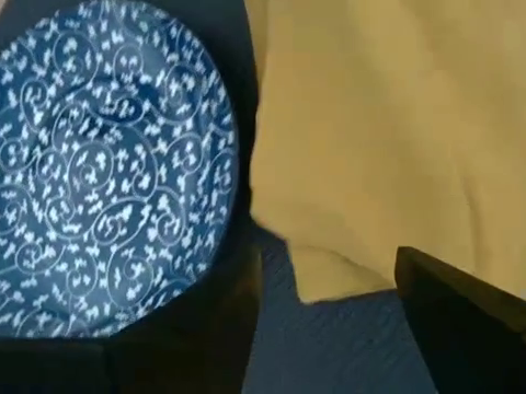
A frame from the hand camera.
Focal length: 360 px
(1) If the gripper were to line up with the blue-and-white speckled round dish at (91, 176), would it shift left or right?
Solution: left
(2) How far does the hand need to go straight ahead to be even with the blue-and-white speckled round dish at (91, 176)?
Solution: 11.4 centimetres
